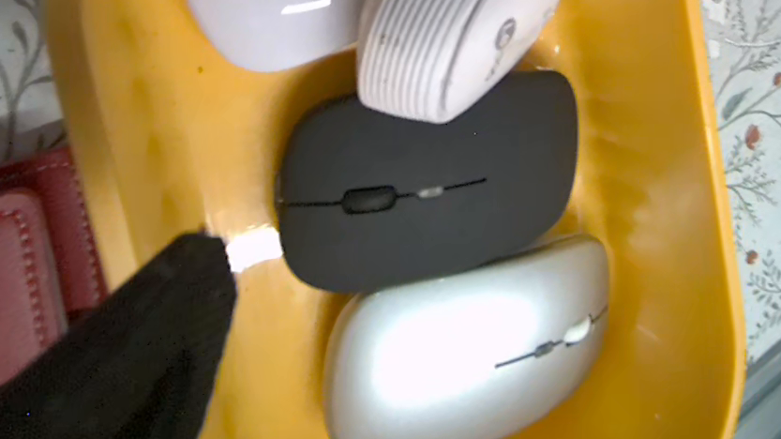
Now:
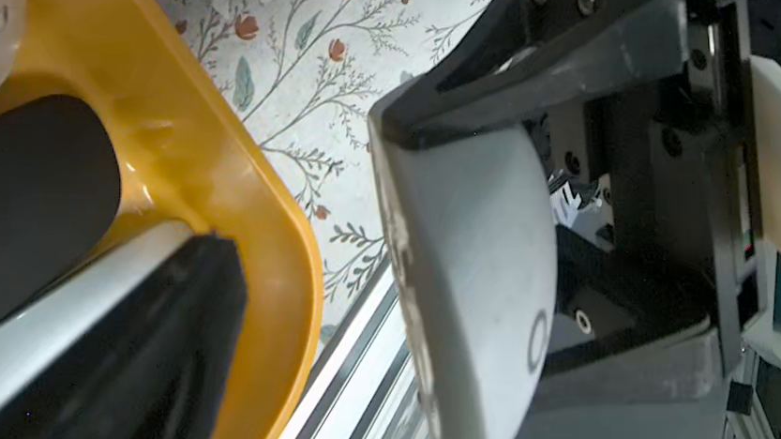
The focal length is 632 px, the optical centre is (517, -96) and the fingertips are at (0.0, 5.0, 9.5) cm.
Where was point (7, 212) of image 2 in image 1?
[508, 170]
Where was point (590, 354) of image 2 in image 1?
out of view
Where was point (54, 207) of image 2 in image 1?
[533, 182]
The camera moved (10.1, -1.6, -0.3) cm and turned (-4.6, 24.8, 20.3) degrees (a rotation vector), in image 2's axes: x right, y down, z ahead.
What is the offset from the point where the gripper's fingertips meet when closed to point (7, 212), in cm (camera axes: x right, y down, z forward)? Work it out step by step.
Same point in image 1: (508, 170)
Lens distortion: small
With the camera's turn undone = (508, 170) rotated by (4.6, -24.8, -20.3) degrees = (319, 165)
Disparity in x = 319 − 7 = 312 px
Pixels from centre = 319 − 517 = -198 px
Depth = (focal length × move right − pixels from centre × move ahead) / disparity = (632 × 10.1 − (-198) × (-0.3)) / 312 = (6383.2 − 59.4) / 312 = 6323.8 / 312 = 20.3 cm
Right of the camera ≈ -16.4 cm
Down from the camera ≈ 9.3 cm
Offset = (right, down, depth) − fingertips = (-16.4, 9.3, 20.3) − (0.0, 5.0, 9.5) = (-16.4, 4.3, 10.8) cm
Would closing now pinch that exact spot? no
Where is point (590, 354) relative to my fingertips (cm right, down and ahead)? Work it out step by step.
Same point in image 1: out of view, so can't triangulate
Estimated depth ≈ 16.2 cm
Right of the camera ≈ 1.9 cm
Down from the camera ≈ 10.8 cm
Offset = (right, down, depth) − fingertips = (1.9, 10.8, 16.2) − (0.0, 5.0, 9.5) = (1.9, 5.8, 6.7) cm
Would closing now pinch that exact spot? no
